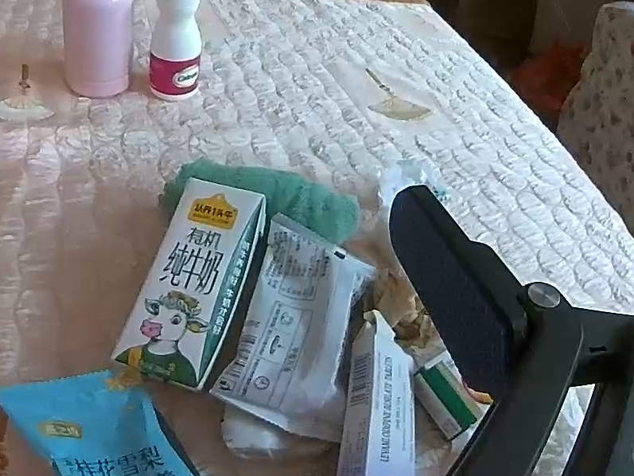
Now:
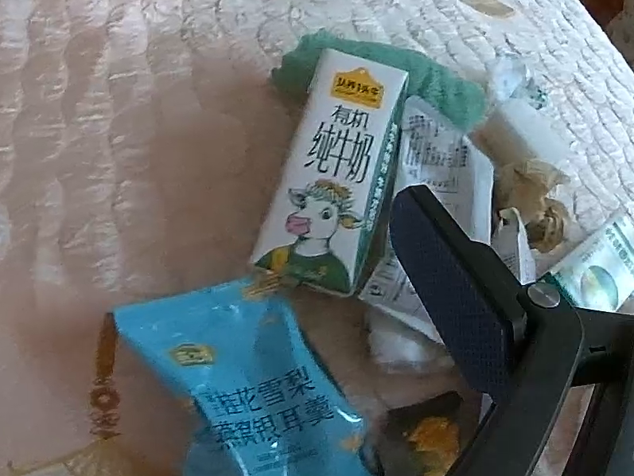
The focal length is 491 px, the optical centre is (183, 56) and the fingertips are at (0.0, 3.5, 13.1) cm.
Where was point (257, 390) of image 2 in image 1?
[116, 463]
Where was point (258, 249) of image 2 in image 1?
[118, 348]
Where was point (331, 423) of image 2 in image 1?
out of view
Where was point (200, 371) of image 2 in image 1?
[64, 442]
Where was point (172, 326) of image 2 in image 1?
[43, 405]
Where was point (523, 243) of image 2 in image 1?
[383, 345]
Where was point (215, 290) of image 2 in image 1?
[81, 378]
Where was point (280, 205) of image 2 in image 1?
[137, 312]
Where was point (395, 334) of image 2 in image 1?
[246, 424]
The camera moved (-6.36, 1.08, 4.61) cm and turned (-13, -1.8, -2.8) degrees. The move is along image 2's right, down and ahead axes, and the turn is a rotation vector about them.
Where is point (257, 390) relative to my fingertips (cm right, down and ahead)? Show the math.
In image 1: (116, 463)
Lens distortion: too large to triangulate
Estimated depth ≈ 16.4 cm
Right of the camera ≈ 3.0 cm
Down from the camera ≈ 13.6 cm
Offset = (right, down, depth) - fingertips = (3.0, 13.6, 16.4) - (0.0, 3.5, 13.1) = (3.0, 10.1, 3.3) cm
If I closed now, would that point be between the fingertips? no
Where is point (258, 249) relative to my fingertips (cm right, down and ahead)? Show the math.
In image 1: (118, 348)
Lens distortion: too large to triangulate
Estimated depth ≈ 19.6 cm
Right of the camera ≈ 3.2 cm
Down from the camera ≈ 8.2 cm
Offset = (right, down, depth) - fingertips = (3.2, 8.2, 19.6) - (0.0, 3.5, 13.1) = (3.2, 4.7, 6.5) cm
If I closed now, would that point be between the fingertips? no
